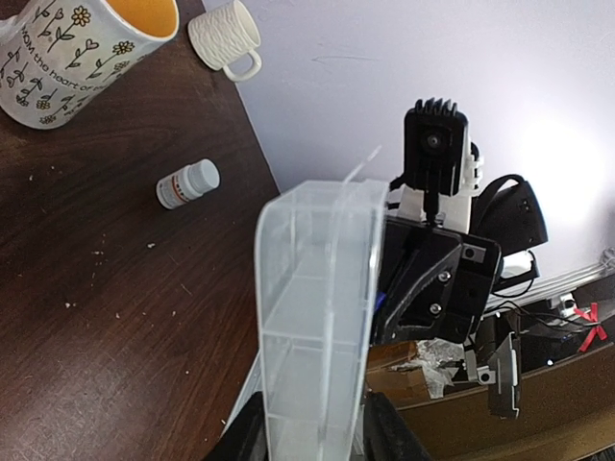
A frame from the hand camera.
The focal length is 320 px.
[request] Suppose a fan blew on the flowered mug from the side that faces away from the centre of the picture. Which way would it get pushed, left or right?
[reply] right
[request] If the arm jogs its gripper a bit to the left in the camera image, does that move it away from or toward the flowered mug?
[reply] toward
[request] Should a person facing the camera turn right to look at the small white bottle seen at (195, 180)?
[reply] yes
